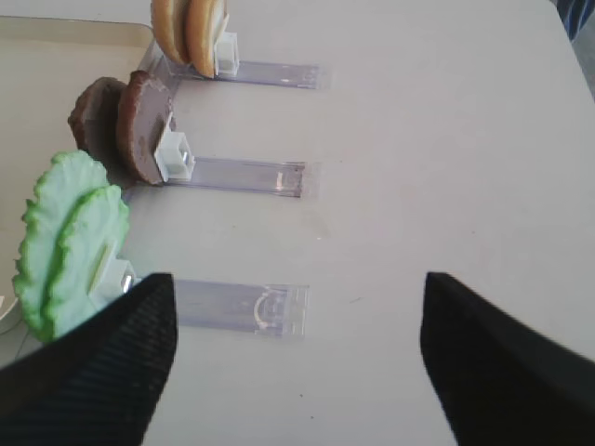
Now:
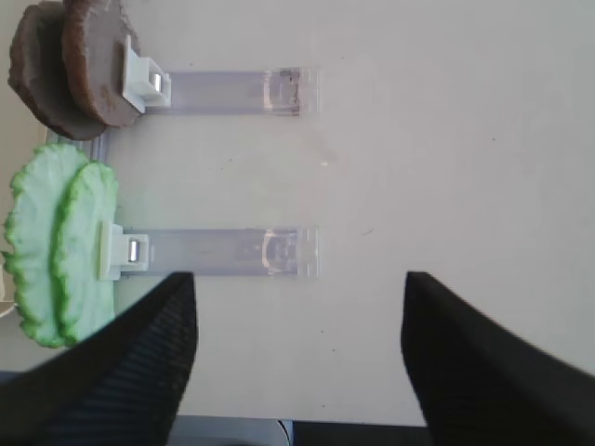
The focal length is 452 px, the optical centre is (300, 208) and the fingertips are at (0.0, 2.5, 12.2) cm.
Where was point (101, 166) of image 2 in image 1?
[121, 197]
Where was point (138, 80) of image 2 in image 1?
[170, 147]
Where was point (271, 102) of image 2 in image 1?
[280, 184]
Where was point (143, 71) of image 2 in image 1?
[175, 142]
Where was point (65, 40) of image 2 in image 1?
[124, 94]
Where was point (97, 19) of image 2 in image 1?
[151, 91]
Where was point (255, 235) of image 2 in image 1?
[247, 291]
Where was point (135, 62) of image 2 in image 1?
[170, 135]
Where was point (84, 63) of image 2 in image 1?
[134, 111]
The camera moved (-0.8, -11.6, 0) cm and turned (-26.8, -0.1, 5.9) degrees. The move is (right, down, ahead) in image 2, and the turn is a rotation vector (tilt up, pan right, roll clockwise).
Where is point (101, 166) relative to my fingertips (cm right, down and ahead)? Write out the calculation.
Match in image 1: (121, 197)
Lens distortion: small
Corrected for the turn = (121, 197) rotated by (26.8, 0.1, -5.9) degrees = (88, -11)
Shift in y = -11 − 166 = -177 px
Pixels from centre = -11 − 208 = -219 px
Depth = (focal length × move down − pixels from centre × move ahead) / shift = (452 × (-11.6) − (-219) × 0) / (-177) = (-5243.2 − 0) / (-177) = -5243.2 / (-177) = 29.6 cm
Right of the camera = (x − centre x) × depth / focal length = (101 − 300) × 29.6 / 452 = -13.0 cm
Down from the camera = (y − centre y) × depth / focal length = (166 − 208) × 29.6 / 452 = -2.8 cm
From the fingertips = (right, down, depth) − fingertips = (-13.0, -2.8, 29.6) − (0.0, 2.5, 12.2) = (-13.0, -5.3, 17.4) cm
Between the fingers? no
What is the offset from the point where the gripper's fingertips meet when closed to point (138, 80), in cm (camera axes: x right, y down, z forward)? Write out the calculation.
Match in image 1: (170, 147)
Lens distortion: small
Corrected for the turn = (170, 147) rotated by (26.8, 0.1, -5.9) degrees = (127, -84)
Shift in y = -84 − 80 = -164 px
Pixels from centre = -84 − 208 = -292 px
Depth = (focal length × move down − pixels from centre × move ahead) / shift = (452 × (-11.6) − (-292) × 0) / (-164) = (-5243.2 − 0) / (-164) = -5243.2 / (-164) = 32.0 cm
Right of the camera ≈ -11.3 cm
Down from the camera ≈ -9.0 cm
From the fingertips = (right, down, depth) − fingertips = (-11.3, -9.0, 32.0) − (0.0, 2.5, 12.2) = (-11.3, -11.5, 19.8) cm
Between the fingers? no
